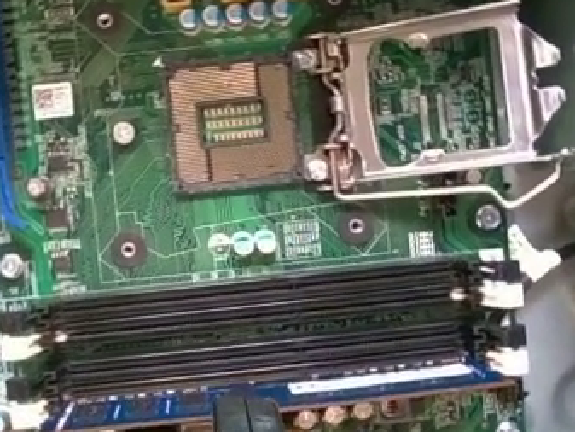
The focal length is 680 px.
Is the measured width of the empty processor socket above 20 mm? Yes
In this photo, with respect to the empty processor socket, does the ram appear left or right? Right
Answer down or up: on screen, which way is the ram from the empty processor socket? Down
